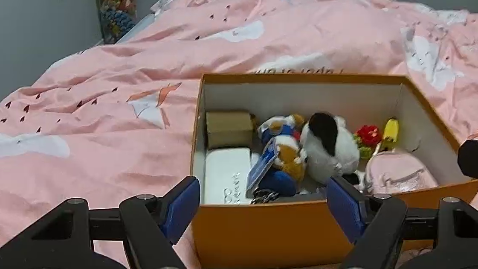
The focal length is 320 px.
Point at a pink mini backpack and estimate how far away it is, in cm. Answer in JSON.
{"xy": [398, 173], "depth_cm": 35.3}
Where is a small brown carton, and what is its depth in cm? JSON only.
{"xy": [228, 127], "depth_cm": 40.8}
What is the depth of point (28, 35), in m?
1.263
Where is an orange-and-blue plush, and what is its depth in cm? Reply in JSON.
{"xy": [283, 159], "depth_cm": 35.4}
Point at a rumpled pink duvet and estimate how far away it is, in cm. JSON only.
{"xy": [91, 129], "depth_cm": 41.5}
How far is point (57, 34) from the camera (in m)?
1.515
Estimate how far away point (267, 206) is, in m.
0.240
